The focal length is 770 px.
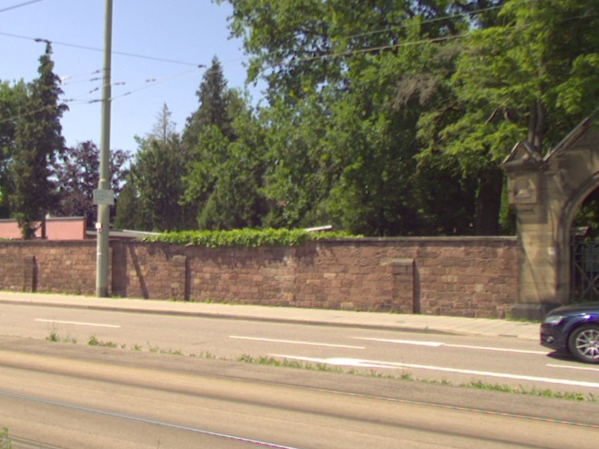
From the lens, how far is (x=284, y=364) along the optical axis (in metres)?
11.8

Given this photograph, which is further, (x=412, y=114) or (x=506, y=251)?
(x=412, y=114)

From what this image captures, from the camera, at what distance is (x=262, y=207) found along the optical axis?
41.7 metres

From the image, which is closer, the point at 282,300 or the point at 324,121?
the point at 282,300

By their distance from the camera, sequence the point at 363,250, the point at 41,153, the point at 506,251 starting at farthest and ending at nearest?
the point at 41,153 → the point at 363,250 → the point at 506,251

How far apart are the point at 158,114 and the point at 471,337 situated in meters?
33.9

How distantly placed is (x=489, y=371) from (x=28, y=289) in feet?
66.8

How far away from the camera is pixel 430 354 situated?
1375 centimetres

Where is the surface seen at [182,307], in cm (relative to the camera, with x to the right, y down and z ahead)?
(-330, 229, 2162)

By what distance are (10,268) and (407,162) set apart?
1519cm

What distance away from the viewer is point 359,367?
11860 mm

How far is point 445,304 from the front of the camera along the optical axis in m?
20.3

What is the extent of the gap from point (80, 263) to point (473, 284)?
44.3 feet

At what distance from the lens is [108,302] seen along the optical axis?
22.9 meters

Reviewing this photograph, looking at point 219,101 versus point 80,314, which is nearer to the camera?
point 80,314

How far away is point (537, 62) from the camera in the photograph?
2002cm

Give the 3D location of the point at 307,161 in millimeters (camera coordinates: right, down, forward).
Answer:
(190, -2152, 27502)

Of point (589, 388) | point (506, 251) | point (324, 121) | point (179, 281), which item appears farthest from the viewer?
point (324, 121)

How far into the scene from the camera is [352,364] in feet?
40.2

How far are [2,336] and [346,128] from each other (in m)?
15.1

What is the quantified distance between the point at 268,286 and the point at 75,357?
11331 millimetres

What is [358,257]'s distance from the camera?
2155cm

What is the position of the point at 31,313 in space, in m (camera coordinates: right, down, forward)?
(-7.39, 2.42, 20.44)
